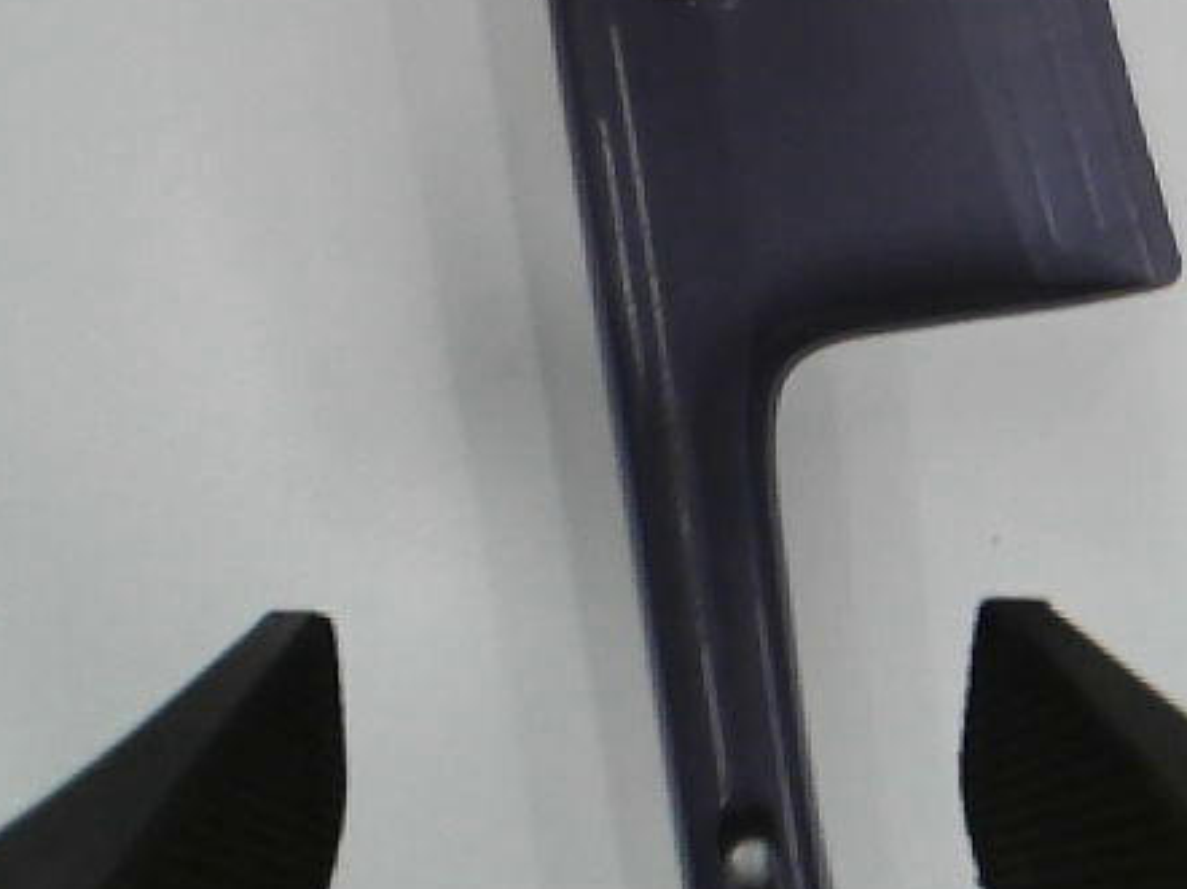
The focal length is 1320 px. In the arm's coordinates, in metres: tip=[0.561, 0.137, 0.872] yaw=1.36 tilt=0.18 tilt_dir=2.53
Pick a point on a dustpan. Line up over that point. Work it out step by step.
Dustpan: pixel (833, 141)
Going straight down, the gripper lands at: (579, 353)
Gap right in the picture ≈ 0.052 m
Gap up in the picture ≈ 0.045 m
Picture right, in the arm's axes = (cos(yaw), sin(yaw)) = (cos(1.36), sin(1.36)) = (0.209, 0.978)
Picture up, in the arm's axes = (-sin(yaw), cos(yaw)) = (-0.978, 0.209)
Move = gap right * picture right + gap up * picture up = 0.052 * (0.209, 0.978) + 0.045 * (-0.978, 0.209) = (-0.033, 0.060) m
Target = tip + move = (0.561, 0.137) + (-0.033, 0.060) = (0.528, 0.197) m
Length of the move = sqrt((-0.033)^2 + 0.060^2) = 0.068 m
Lined up before moving (within 0.02 m)? 0.068 >= 0.02, so no
